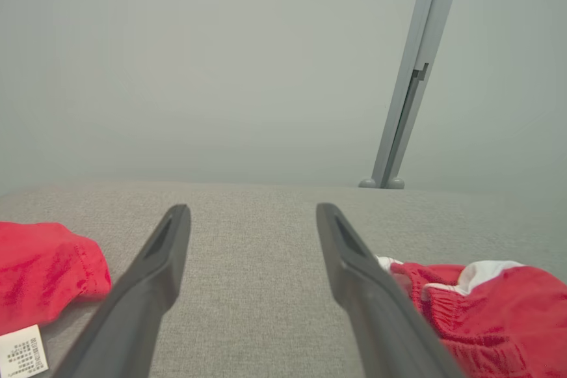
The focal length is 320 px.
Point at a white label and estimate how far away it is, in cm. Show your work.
Position in the image: (19, 349)
Opposite edges: (12, 332), (27, 377)
Size in the image = sqrt((27 - 12)^2 + (377 - 332)^2) = 47 px
Real size: about 3.0 cm
Depth = focal length * real size / size in the image = 320 * 3.0 / 47 = 20.4 cm
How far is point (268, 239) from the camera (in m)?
0.331
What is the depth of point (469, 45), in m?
0.620
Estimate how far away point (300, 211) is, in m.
0.385
